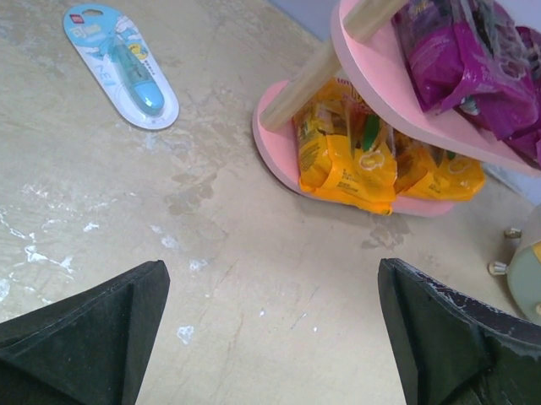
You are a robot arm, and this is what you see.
How far do the arm's fingertips sit from the packet at pixel (101, 31)? Report lengths in m. Answer: About 0.397 metres.
